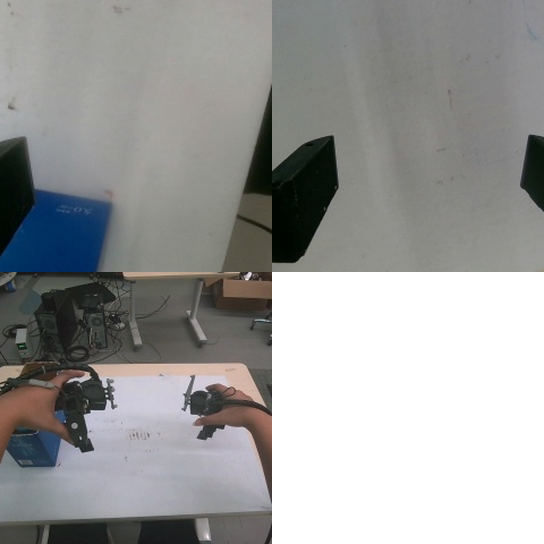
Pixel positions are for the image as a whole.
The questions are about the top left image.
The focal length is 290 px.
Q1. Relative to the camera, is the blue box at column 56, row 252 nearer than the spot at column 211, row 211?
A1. Yes

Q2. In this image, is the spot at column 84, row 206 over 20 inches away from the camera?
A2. No

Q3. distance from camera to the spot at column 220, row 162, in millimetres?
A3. 308 millimetres.

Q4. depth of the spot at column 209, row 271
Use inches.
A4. It's 13.3 inches away.

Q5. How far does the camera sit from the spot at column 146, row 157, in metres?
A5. Maybe 0.309 metres.

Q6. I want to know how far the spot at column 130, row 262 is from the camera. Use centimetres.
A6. I'd estimate 33.9 centimetres.

